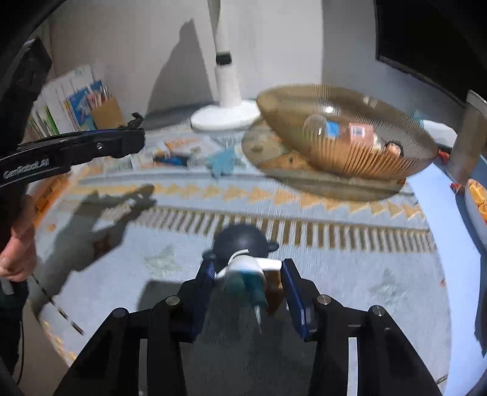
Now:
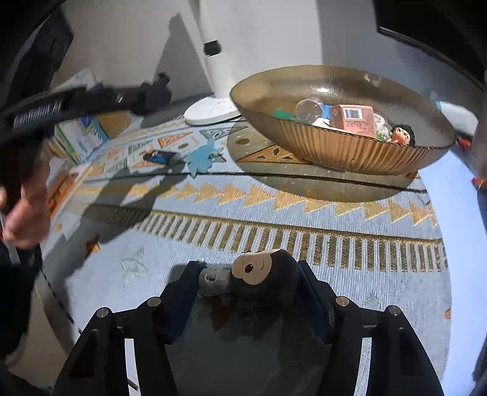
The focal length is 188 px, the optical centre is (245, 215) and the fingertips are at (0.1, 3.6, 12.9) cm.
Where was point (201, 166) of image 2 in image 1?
[225, 168]
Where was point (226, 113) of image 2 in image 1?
[236, 122]
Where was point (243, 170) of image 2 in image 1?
[265, 174]
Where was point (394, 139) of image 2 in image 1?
[388, 153]
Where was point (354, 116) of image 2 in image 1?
[359, 133]
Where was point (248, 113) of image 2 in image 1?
[273, 122]
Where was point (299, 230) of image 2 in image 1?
[325, 224]
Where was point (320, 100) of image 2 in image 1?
[324, 117]
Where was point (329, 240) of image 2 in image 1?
[348, 231]
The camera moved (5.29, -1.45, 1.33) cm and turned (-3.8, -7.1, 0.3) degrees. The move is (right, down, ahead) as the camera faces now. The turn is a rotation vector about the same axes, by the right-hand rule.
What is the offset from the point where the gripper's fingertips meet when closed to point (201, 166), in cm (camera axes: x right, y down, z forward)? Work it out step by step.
Same point in image 1: (225, 168)
Lens distortion: small
With the camera's turn undone = (225, 168) rotated by (3.8, 7.1, -0.3) degrees = (248, 155)
Parallax in x = 248 - 201 = 47 px
Pixels from centre = 248 - 245 = 3 px
Depth = (focal length · move right - pixels from centre · move ahead) / parallax = (188 · 5.29 - 3 · 1.33) / 47 = (994.52 - 3.99) / 47 = 990.53 / 47 = 21.1 cm
Right of the camera ≈ -5.2 cm
Down from the camera ≈ -5.8 cm
From the fingertips = (right, down, depth) - fingertips = (-5.2, -5.8, 21.1) - (0.1, 3.6, 12.9) = (-5.3, -9.4, 8.2) cm
Between the fingers? no
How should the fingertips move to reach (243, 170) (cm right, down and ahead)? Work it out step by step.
Same point in image 1: (265, 174)
Lens distortion: small
With the camera's turn undone = (265, 174) rotated by (3.8, 7.1, -0.3) degrees = (289, 160)
Parallax in x = 289 - 243 = 46 px
Pixels from centre = 289 - 245 = 44 px
Depth = (focal length · move right - pixels from centre · move ahead) / parallax = (188 · 5.29 - 44 · 1.33) / 46 = (994.52 - 58.52) / 46 = 936 / 46 = 20.3 cm
Right of the camera = (x - centre x) · depth / focal length = (243 - 245) · 20.3 / 188 = -0.2 cm
Down from the camera = (y - centre y) · depth / focal length = (170 - 215) · 20.3 / 188 = -4.9 cm
From the fingertips = (right, down, depth) - fingertips = (-0.2, -4.9, 20.3) - (0.1, 3.6, 12.9) = (-0.3, -8.5, 7.4) cm
Between the fingers? no
